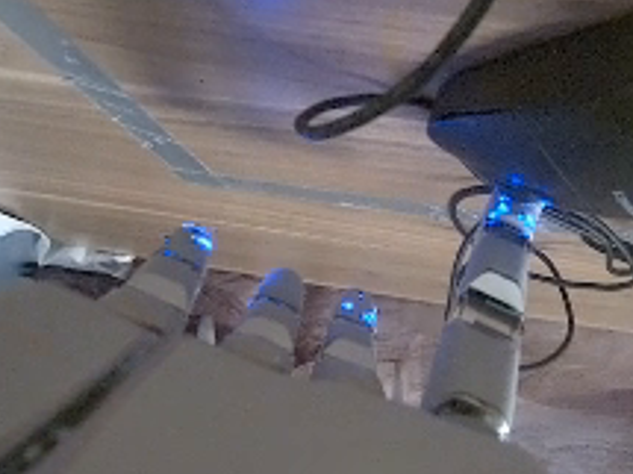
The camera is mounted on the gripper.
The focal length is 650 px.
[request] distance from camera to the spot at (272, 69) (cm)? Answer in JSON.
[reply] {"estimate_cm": 20}
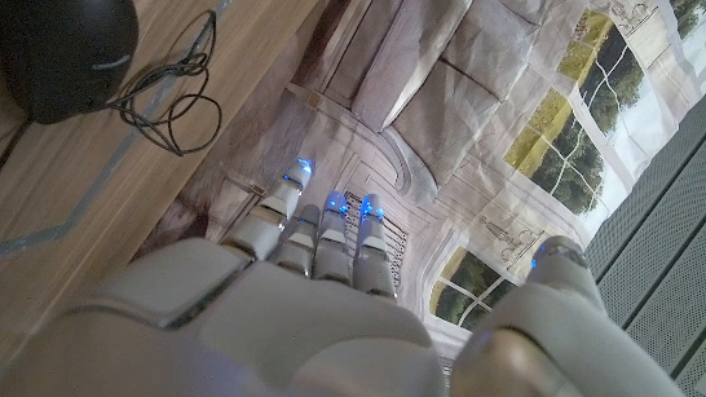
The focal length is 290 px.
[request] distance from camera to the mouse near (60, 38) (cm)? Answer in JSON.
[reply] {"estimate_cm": 14}
